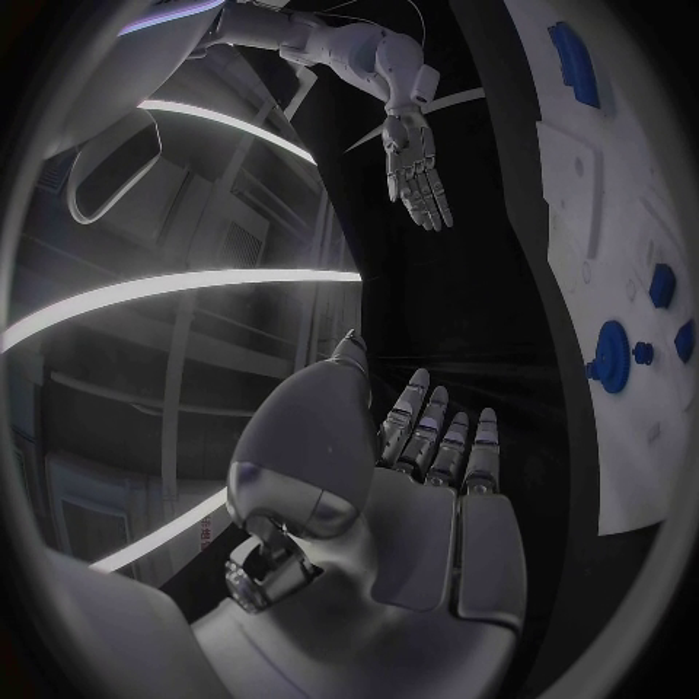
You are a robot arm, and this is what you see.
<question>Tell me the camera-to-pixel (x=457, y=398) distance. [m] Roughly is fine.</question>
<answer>roughly 0.99 meters</answer>
